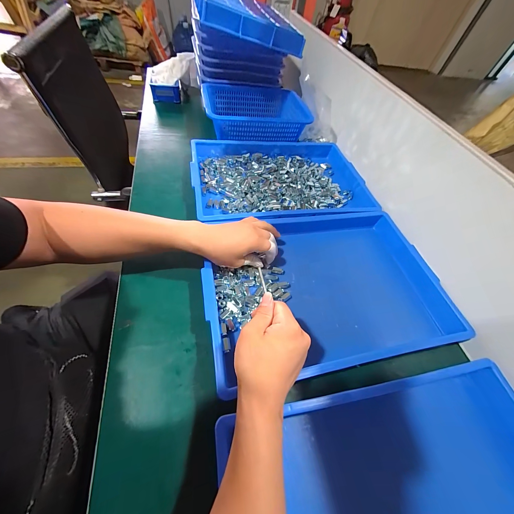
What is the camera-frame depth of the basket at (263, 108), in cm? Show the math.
Opposite edges: (204, 110), (313, 118)
Physical span across the view: about 33.4 cm
Apparent span = sqrt((313 - 204)^2 + (118 - 110)^2) = 109 px
Focal length: about 220 px
Distance = focal length * physical span / apparent span = 220 * 33.4 / 109 = 67.4 cm
